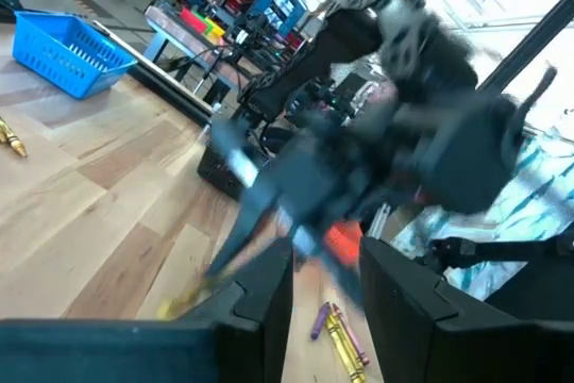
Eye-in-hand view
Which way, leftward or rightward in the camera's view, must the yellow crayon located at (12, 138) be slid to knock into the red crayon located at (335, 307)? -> Rightward.
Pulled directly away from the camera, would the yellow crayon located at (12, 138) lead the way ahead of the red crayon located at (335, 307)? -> No.
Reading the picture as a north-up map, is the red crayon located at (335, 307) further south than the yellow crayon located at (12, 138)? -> Yes.
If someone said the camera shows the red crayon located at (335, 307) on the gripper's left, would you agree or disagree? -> Disagree.
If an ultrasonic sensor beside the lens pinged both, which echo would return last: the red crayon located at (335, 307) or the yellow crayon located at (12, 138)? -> The red crayon.
